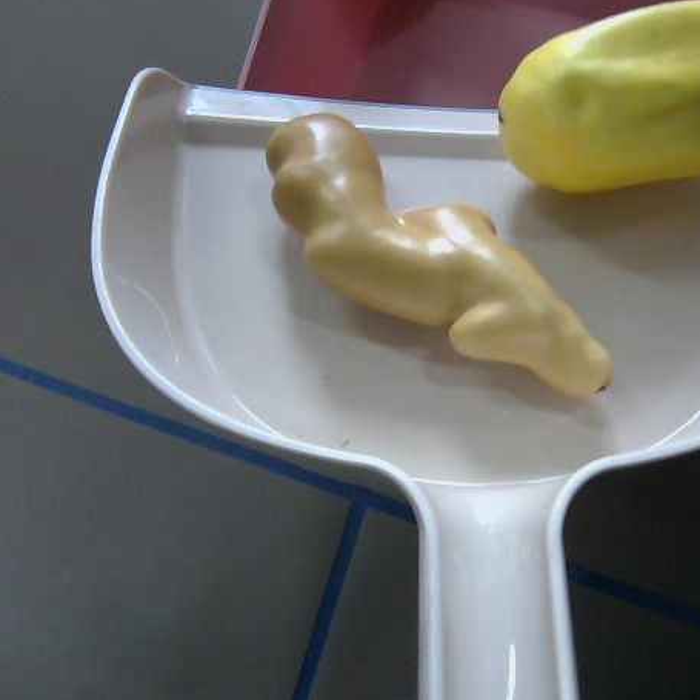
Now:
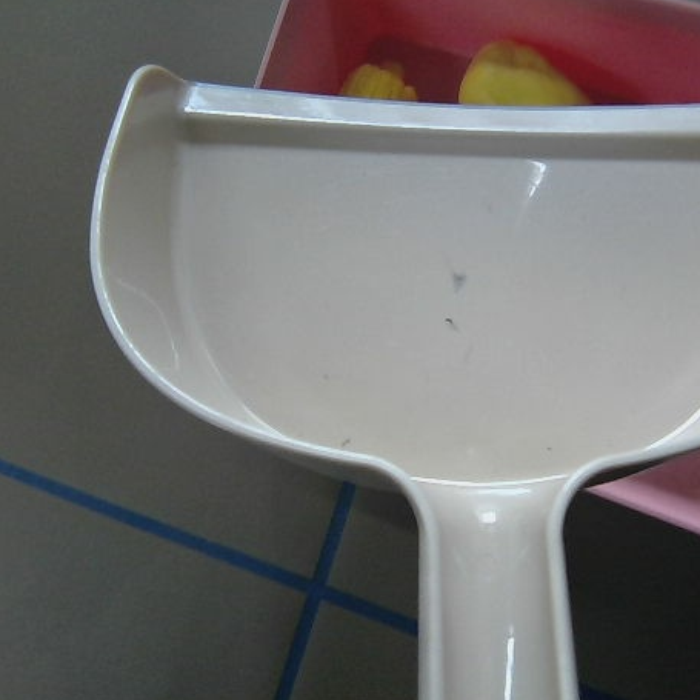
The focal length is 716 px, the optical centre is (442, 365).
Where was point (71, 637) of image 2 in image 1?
[98, 550]
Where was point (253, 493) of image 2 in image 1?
hidden
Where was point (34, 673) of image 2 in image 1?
[60, 588]
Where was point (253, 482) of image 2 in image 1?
hidden
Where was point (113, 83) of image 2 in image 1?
out of view
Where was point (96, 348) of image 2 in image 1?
hidden
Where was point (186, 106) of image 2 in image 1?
moved
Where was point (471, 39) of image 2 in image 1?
out of view
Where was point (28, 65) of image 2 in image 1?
out of view
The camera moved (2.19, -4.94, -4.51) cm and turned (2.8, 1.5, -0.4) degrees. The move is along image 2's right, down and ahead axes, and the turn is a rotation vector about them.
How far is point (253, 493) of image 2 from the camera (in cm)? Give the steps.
In image 1: hidden, so can't triangulate
Depth ≈ 48.7 cm
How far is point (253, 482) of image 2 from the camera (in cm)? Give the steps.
In image 1: hidden, so can't triangulate
Depth ≈ 48.7 cm
